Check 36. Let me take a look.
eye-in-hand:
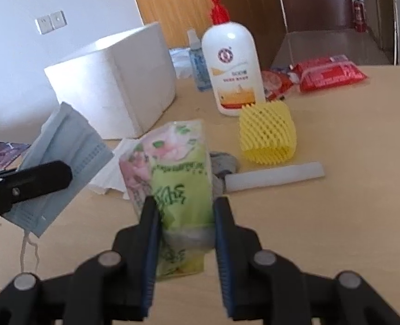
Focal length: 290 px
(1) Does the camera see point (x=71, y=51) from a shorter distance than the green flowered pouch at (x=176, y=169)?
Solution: nope
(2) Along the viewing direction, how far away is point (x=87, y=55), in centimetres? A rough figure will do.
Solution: around 39 cm
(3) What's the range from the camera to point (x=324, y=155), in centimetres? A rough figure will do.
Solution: around 31 cm
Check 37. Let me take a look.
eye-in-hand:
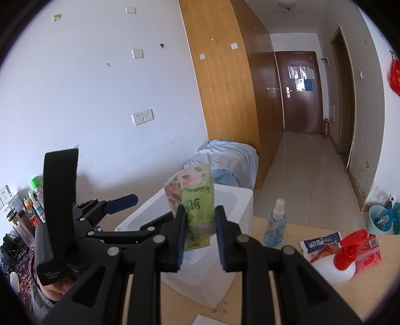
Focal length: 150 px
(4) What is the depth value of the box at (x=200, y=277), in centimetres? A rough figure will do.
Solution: around 13 cm
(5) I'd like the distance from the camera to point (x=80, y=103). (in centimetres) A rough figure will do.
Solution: around 63 cm
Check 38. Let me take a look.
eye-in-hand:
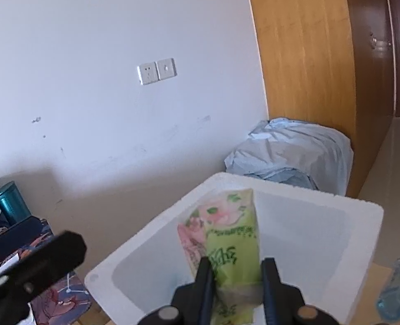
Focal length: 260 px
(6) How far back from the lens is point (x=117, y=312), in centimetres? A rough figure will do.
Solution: around 13 cm
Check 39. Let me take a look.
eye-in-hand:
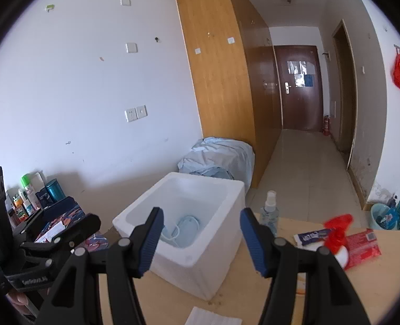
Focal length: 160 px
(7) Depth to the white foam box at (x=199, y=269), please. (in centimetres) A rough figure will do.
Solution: around 16 cm
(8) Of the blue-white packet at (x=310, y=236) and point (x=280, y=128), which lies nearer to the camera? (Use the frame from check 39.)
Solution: the blue-white packet at (x=310, y=236)
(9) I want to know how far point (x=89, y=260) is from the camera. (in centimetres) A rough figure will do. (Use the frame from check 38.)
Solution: around 91 cm
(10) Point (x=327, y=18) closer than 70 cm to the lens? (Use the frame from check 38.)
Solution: nope
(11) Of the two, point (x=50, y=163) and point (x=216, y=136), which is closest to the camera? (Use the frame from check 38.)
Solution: point (x=50, y=163)
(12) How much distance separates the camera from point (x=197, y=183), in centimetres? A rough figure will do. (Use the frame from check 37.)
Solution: around 13 cm
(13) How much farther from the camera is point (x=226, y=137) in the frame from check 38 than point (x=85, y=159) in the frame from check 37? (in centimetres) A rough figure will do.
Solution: 65 cm
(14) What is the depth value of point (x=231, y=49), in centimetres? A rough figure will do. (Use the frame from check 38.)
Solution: around 129 cm
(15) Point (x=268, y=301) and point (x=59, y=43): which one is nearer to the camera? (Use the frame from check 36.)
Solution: point (x=268, y=301)
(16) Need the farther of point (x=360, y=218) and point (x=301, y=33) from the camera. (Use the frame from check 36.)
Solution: point (x=301, y=33)
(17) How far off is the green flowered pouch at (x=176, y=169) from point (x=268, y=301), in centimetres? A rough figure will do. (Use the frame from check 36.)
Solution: around 7 cm
